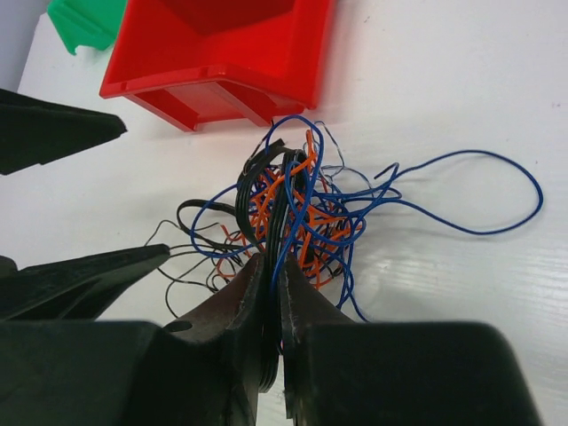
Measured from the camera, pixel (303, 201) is 15.4 centimeters away.
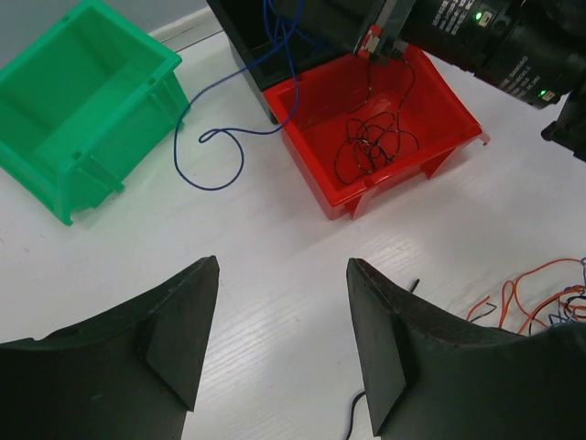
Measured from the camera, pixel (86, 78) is 37.1 centimeters away.
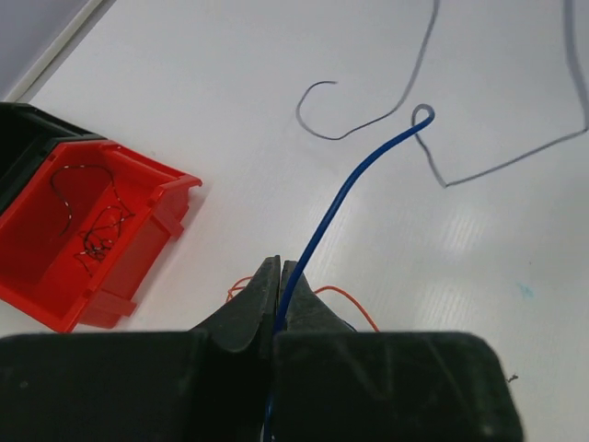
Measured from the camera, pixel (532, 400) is 31.9 centimeters away.
